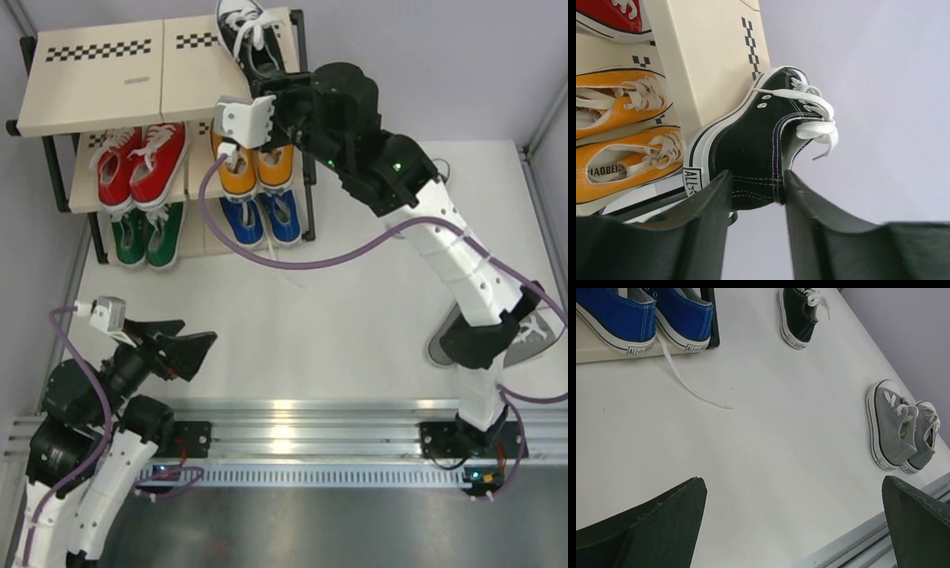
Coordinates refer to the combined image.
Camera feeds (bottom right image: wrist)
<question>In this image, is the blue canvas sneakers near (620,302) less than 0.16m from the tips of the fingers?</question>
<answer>No</answer>
